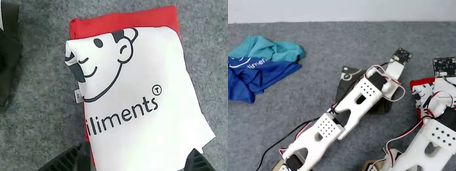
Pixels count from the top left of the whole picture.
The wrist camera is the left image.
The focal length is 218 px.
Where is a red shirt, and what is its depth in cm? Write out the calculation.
Location: (131, 18)
Edge pixels: (69, 24), (178, 20)
Apparent span = √((178 − 69)² + (24 − 20)²) = 109 px
True span ≈ 14.0 cm
Distance from the camera = focal length × true span / apparent span = 218 × 14.0 / 109 = 28.0 cm
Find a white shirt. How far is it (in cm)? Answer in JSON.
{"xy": [141, 93], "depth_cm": 23.6}
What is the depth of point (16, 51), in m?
0.229
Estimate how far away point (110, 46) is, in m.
0.217
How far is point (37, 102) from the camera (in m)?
0.251
